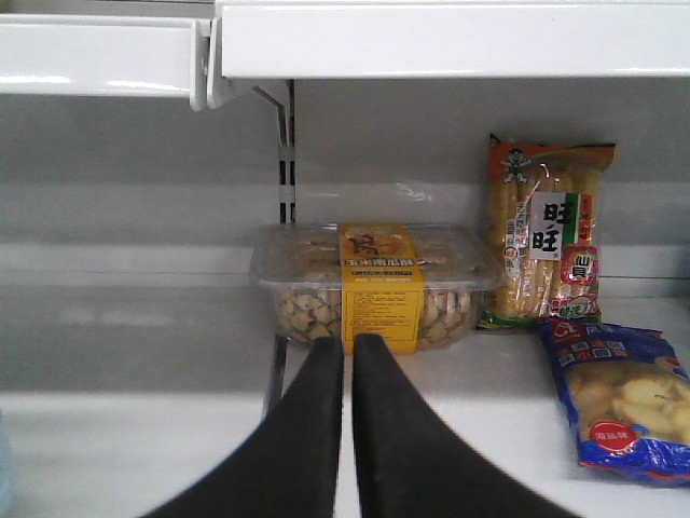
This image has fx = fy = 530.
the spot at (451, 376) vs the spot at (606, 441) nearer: The spot at (606, 441).
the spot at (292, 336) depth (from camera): 0.518 m.
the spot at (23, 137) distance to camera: 0.572 m.
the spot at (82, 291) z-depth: 0.633 m.
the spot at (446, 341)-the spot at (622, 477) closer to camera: The spot at (622, 477).
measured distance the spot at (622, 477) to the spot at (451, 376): 0.154 m.
